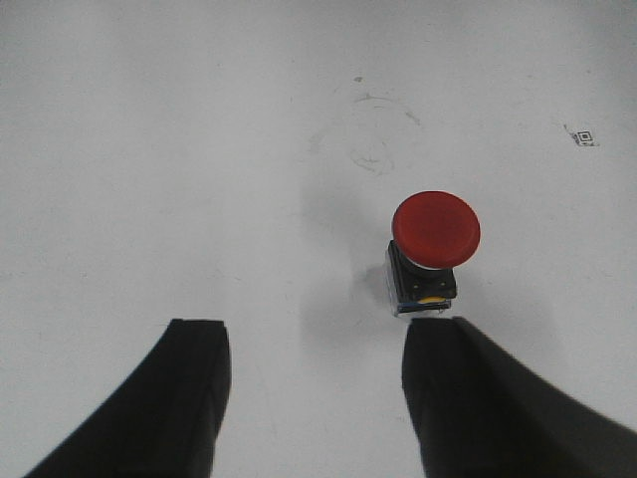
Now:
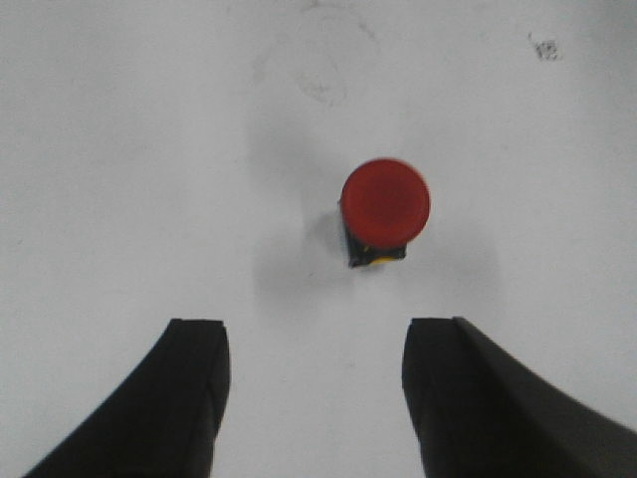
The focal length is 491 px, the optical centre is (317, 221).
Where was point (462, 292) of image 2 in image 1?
[516, 353]
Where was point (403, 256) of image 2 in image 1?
[454, 296]
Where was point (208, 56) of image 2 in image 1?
[274, 132]
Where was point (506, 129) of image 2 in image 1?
[549, 201]
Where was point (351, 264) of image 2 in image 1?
[399, 311]
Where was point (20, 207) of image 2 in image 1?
[92, 245]
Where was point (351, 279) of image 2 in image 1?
[399, 327]
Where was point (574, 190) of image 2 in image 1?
[626, 259]
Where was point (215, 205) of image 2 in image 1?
[268, 253]
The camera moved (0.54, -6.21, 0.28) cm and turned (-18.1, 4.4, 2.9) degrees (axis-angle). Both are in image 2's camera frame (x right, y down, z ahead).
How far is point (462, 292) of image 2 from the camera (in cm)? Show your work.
In image 1: (516, 353)
Lens distortion: small
Corrected for the turn = (516, 353) rotated by (18.1, -4.4, -2.9) degrees = (470, 185)
Parallax in y = 185 − 292 = -107 px
Pixels from centre = 185 − 221 = -36 px
Depth = (focal length × move down − pixels from centre × move ahead) ÷ parallax = (491 × (-6.21) − (-36) × 0.28) ÷ (-107) = (-3049.11 − (-10.08)) ÷ (-107) = -3039.03 ÷ (-107) = 28.4 cm
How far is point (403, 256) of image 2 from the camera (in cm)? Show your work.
In image 1: (454, 296)
Lens distortion: small
Corrected for the turn = (454, 296) rotated by (18.1, -4.4, -2.9) degrees = (414, 134)
Parallax in y = 134 − 256 = -122 px
Pixels from centre = 134 − 221 = -87 px
Depth = (focal length × move down − pixels from centre × move ahead) ÷ parallax = (491 × (-6.21) − (-87) × 0.28) ÷ (-122) = (-3049.11 − (-24.36)) ÷ (-122) = -3024.75 ÷ (-122) = 24.8 cm
